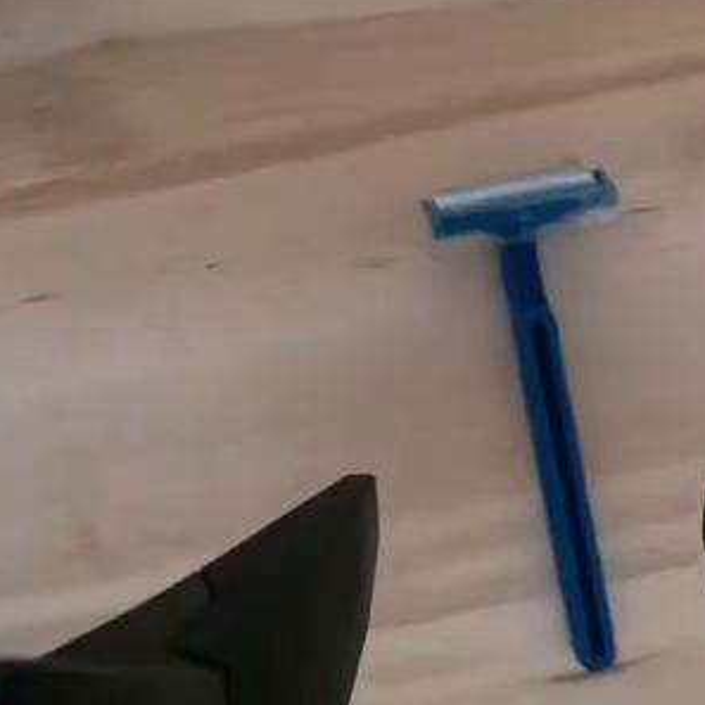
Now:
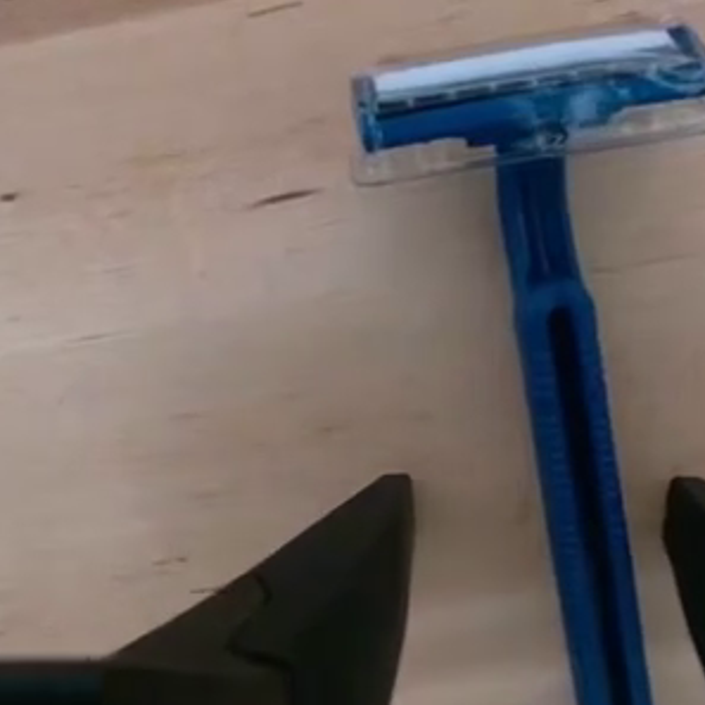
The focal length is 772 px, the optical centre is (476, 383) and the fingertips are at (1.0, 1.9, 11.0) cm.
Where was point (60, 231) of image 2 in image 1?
[242, 285]
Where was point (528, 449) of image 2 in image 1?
[521, 406]
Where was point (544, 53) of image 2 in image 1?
[527, 186]
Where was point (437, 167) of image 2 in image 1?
[468, 245]
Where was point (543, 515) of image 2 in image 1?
[530, 447]
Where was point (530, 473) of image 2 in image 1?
[523, 421]
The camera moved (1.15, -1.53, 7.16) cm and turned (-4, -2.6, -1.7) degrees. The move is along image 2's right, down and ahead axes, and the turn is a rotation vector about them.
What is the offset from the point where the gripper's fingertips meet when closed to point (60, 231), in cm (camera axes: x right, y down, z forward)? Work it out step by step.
In image 1: (242, 285)
Lens distortion: small
With the camera's turn undone = (242, 285) rotated by (4, 2.6, 1.7) degrees = (281, 225)
Parallax in x = 281 - 60 = 221 px
Pixels from centre = 281 - 476 = -195 px
Depth = (focal length * move right - pixels from centre * move ahead) / parallax = (772 * 1.15 - (-195) * 7.16) / 221 = (887.8 - (-1396.2)) / 221 = 2284 / 221 = 10.3 cm
Right of the camera = (x - centre x) * depth / focal length = (60 - 476) * 10.3 / 772 = -5.6 cm
Down from the camera = (y - centre y) * depth / focal length = (231 - 383) * 10.3 / 772 = -2.0 cm
Offset = (right, down, depth) - fingertips = (-5.6, -2.0, 10.3) - (1.0, 1.9, 11.0) = (-6.6, -3.9, -0.7) cm
Would closing now pinch that exact spot? no
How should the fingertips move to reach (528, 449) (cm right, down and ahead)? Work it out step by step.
In image 1: (521, 406)
Lens distortion: small
With the camera's turn undone = (521, 406) rotated by (4, 2.6, 1.7) degrees = (556, 354)
Parallax in y = 354 - 449 = -95 px
Pixels from centre = 354 - 383 = -29 px
Depth = (focal length * move down - pixels from centre * move ahead) / parallax = (772 * (-1.53) - (-29) * 7.16) / (-95) = (-1181.16 - (-207.64)) / (-95) = -973.52 / (-95) = 10.2 cm
Right of the camera = (x - centre x) * depth / focal length = (528 - 476) * 10.2 / 772 = 0.7 cm
Down from the camera = (y - centre y) * depth / focal length = (449 - 383) * 10.2 / 772 = 0.9 cm
Offset = (right, down, depth) - fingertips = (0.7, 0.9, 10.2) - (1.0, 1.9, 11.0) = (-0.3, -1.0, -0.8) cm
Would closing now pinch that exact spot? maybe
